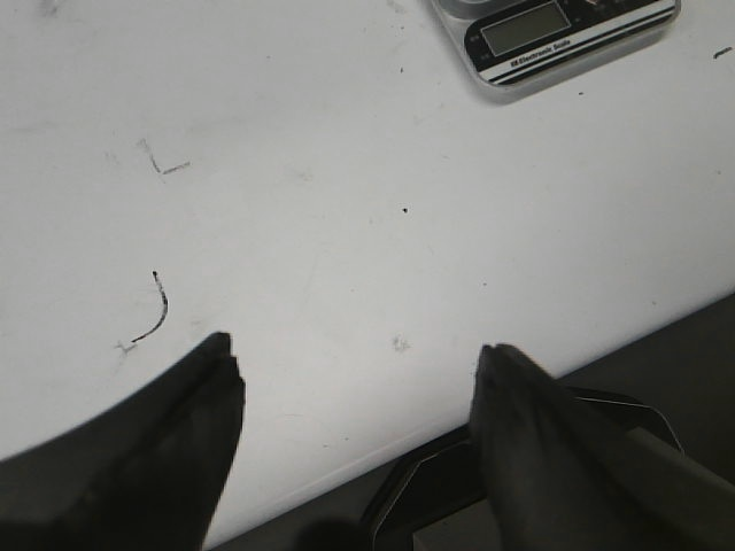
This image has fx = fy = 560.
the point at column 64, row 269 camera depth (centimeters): 33.0
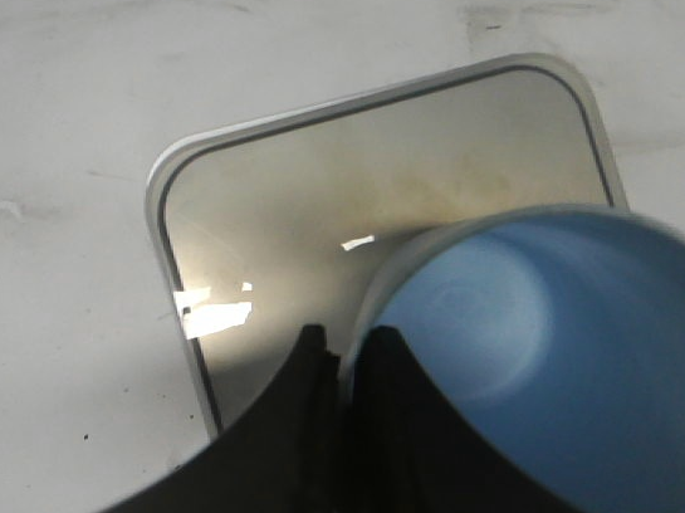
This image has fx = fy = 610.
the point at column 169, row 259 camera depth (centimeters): 17.9
